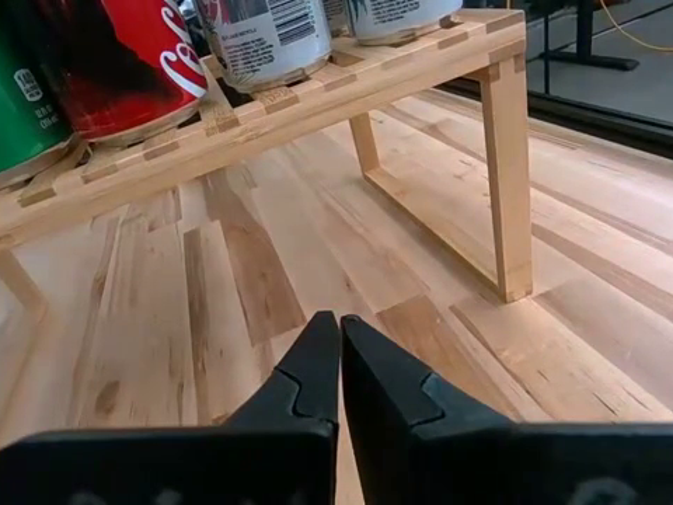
Operator: i need the depth for the spot at pixel (x=143, y=274)
(in cm) Answer in JSON.
Robot: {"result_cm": 45.4}
Operator: i need the depth for the spot at pixel (x=103, y=62)
(in cm) Answer in JSON.
Robot: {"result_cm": 17.5}
Operator: i need the depth for the tabletop @ (x=331, y=288)
(in cm) Answer in JSON.
Robot: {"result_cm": 35.6}
Operator: i need the depth for the spot at pixel (x=358, y=361)
(in cm) Answer in JSON.
Robot: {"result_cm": 8.4}
Operator: i need the depth for the spot at pixel (x=433, y=375)
(in cm) Answer in JSON.
Robot: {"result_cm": 7.5}
Operator: i need the depth for the spot at pixel (x=352, y=282)
(in cm) Answer in JSON.
Robot: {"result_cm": 35.5}
